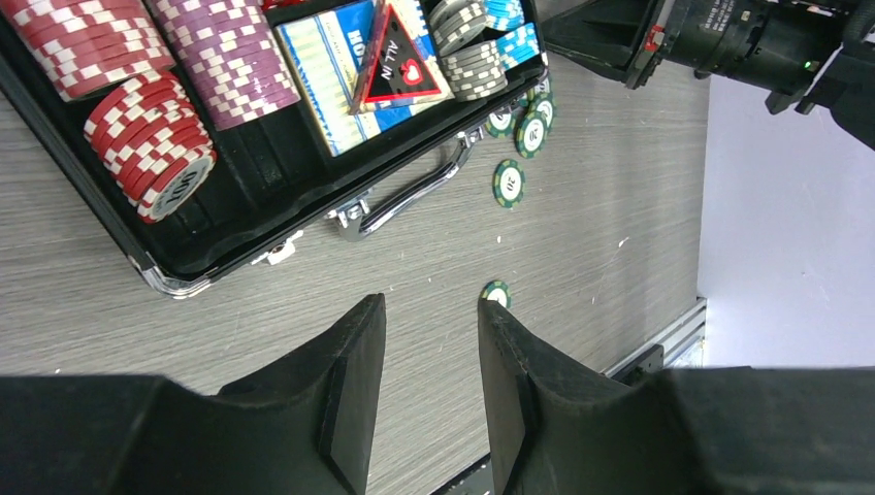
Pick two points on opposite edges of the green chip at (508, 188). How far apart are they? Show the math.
True span ≈ 4.0 cm
Endpoints: (508, 159), (508, 207)
Span in pixels = 207 - 159 = 48 px
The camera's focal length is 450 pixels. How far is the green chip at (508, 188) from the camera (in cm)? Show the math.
Distance from the camera = focal length * true span / span in pixels = 450 * 4.0 / 48 = 37.5 cm
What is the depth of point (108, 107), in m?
0.152
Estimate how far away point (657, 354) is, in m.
0.630
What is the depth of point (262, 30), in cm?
18.3
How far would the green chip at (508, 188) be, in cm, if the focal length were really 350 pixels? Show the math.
Distance from the camera = focal length * true span / span in pixels = 350 * 4.0 / 48 = 29.2 cm
